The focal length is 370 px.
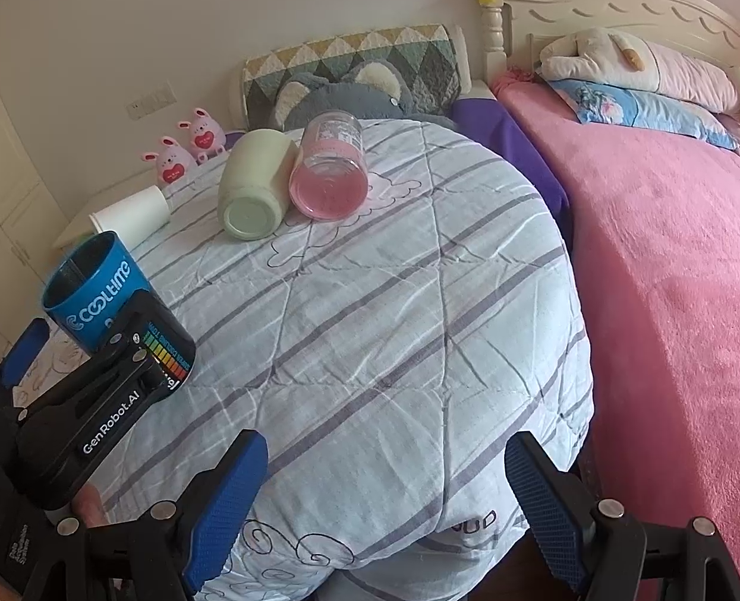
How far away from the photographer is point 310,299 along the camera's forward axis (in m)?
0.258

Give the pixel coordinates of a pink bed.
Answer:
[718,291]

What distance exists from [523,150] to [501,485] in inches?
26.65

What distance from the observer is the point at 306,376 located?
21.2cm

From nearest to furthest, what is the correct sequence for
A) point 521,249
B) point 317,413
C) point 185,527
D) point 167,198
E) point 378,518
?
1. point 185,527
2. point 378,518
3. point 317,413
4. point 521,249
5. point 167,198

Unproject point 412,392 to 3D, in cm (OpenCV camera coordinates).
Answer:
(2.3, 4.9, 19.3)

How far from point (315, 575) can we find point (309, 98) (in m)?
1.051

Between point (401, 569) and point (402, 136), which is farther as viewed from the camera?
point (402, 136)

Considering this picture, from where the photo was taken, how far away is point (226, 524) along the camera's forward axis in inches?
2.99

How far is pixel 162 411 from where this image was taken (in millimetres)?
217

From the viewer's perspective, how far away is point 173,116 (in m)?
1.238

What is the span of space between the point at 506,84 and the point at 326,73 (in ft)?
1.851

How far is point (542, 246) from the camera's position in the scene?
0.850ft

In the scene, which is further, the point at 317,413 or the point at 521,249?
the point at 521,249

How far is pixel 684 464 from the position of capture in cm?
25.7

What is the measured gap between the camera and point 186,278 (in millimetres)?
313

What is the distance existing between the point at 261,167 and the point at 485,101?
82.9 cm

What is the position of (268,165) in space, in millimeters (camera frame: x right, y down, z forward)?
(-93, -126, 315)
